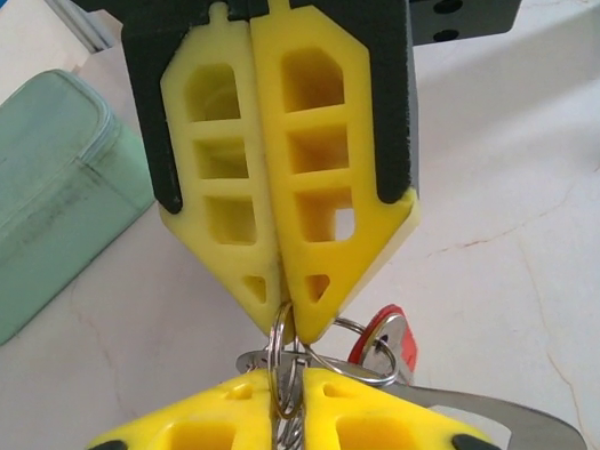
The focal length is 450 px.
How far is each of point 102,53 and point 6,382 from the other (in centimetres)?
55.9

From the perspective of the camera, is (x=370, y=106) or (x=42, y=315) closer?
(x=370, y=106)

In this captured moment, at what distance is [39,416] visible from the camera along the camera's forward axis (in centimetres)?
34.4

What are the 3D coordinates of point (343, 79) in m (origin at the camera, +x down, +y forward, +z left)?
(-0.026, 0.080, -0.008)

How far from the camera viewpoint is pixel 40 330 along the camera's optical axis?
15.77 inches

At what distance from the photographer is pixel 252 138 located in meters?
0.084

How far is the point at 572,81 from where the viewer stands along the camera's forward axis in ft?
1.069

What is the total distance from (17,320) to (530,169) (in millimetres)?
441

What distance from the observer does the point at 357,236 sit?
0.083 meters

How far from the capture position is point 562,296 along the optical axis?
24.8cm

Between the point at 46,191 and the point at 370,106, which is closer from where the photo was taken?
the point at 370,106

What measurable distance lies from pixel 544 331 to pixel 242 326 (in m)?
0.187

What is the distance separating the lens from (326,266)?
8.7 cm

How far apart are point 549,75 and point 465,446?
346 millimetres

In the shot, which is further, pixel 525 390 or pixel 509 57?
pixel 509 57

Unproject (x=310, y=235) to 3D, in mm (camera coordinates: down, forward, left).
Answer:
(2, 90, -2)

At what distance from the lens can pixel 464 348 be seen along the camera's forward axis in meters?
0.252
